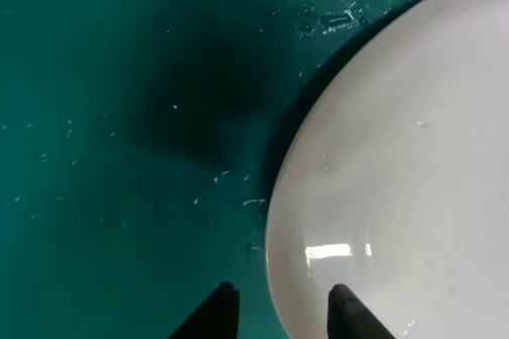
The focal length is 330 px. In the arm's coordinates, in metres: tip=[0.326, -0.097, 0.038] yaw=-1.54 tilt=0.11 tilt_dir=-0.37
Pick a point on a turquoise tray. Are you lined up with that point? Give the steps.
Turquoise tray: pixel (81, 152)
Where the gripper would land: (278, 233)
Error right in the picture ≈ -0.072 m
Error up in the picture ≈ 0.033 m
Picture right, in the arm's axes = (cos(yaw), sin(yaw)) = (cos(-1.54), sin(-1.54)) = (0.031, -1.000)
Picture up, in the arm's axes = (-sin(yaw), cos(yaw)) = (1.000, 0.031)
Move = error right · picture right + error up · picture up = -0.072 · (0.031, -1.000) + 0.033 · (1.000, 0.031) = (0.031, 0.073) m
Goal = tip + move = (0.326, -0.097) + (0.031, 0.073) = (0.357, -0.024) m
Length of the move = √(0.031² + 0.073²) = 0.079 m
Lined up (within 0.02 m)? 0.079 ≥ 0.02, so no
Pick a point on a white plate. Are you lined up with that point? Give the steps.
White plate: pixel (444, 152)
Where the gripper would land: (278, 233)
Error right in the picture ≈ 0.064 m
Error up in the picture ≈ 0.033 m
Picture right, in the arm's axes = (cos(yaw), sin(yaw)) = (cos(-1.54), sin(-1.54)) = (0.031, -1.000)
Picture up, in the arm's axes = (-sin(yaw), cos(yaw)) = (1.000, 0.031)
Move = error right · picture right + error up · picture up = 0.064 · (0.031, -1.000) + 0.033 · (1.000, 0.031) = (0.035, -0.063) m
Goal = tip + move = (0.326, -0.097) + (0.035, -0.063) = (0.361, -0.160) m
Length of the move = √(0.035² + (-0.063)²) = 0.072 m
Lined up (within 0.02 m)? 0.072 ≥ 0.02, so no
